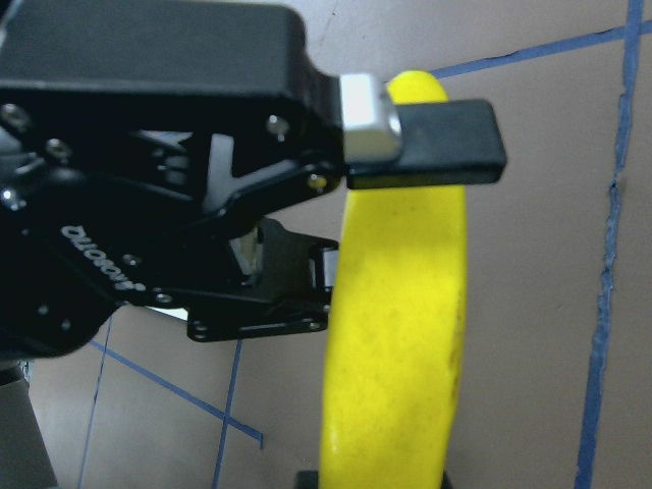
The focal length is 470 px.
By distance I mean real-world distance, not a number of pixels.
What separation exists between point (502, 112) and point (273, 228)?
0.953 feet

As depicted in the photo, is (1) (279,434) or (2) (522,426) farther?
(1) (279,434)

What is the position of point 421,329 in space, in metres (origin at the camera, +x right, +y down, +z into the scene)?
(0.023, 0.021, 0.116)

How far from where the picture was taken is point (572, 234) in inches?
13.43

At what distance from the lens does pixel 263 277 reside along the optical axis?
0.171 metres

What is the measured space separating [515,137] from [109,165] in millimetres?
348

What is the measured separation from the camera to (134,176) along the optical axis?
0.114 meters

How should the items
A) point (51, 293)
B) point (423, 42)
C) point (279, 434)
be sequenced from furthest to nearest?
point (279, 434) → point (423, 42) → point (51, 293)

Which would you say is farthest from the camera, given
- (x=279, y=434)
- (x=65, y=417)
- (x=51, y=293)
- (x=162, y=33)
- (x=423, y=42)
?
(x=65, y=417)

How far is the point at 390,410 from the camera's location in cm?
11.4

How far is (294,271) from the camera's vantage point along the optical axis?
18.0 centimetres

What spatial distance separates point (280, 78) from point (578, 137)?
32.7cm

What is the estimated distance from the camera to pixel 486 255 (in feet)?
1.262

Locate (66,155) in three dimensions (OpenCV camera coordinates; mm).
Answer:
(-58, -20, 105)

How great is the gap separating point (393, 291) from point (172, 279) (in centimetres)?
7.2

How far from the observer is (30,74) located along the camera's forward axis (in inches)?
3.50

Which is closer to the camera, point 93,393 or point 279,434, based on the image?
point 279,434

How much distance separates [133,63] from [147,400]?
2.397 ft

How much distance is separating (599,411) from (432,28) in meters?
0.365

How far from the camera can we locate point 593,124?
0.344 m

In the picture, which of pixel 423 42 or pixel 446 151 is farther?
pixel 423 42

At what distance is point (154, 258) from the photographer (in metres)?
0.138

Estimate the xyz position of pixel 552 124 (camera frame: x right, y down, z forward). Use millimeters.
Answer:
(175, -92, 365)
